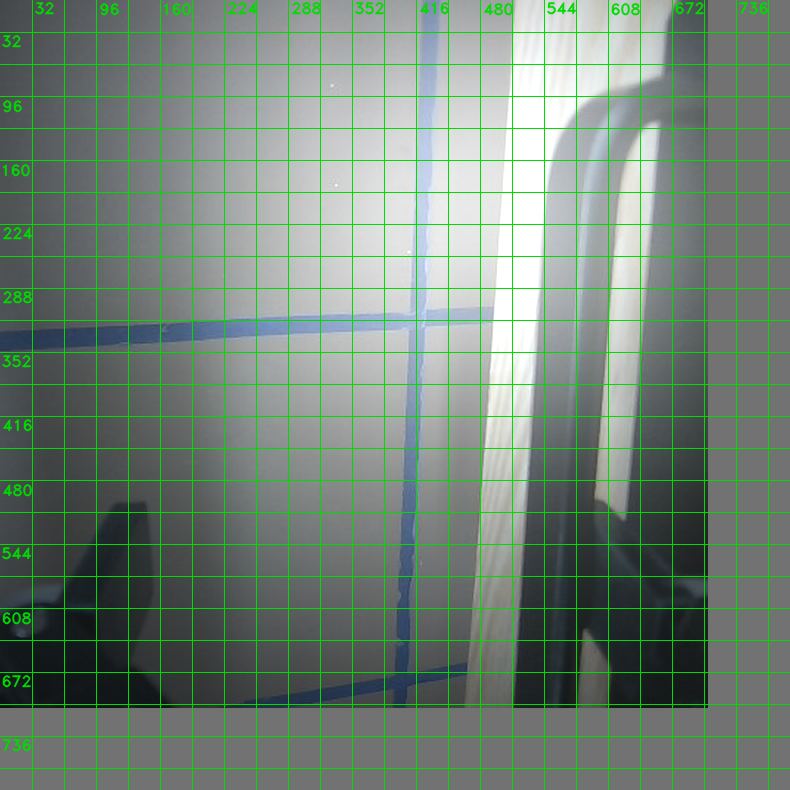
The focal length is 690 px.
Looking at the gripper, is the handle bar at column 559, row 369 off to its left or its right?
My answer: right.
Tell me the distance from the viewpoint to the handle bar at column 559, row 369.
It's about 124 millimeters away.
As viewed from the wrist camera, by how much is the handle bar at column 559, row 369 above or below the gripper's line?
You need 42 millimeters up.
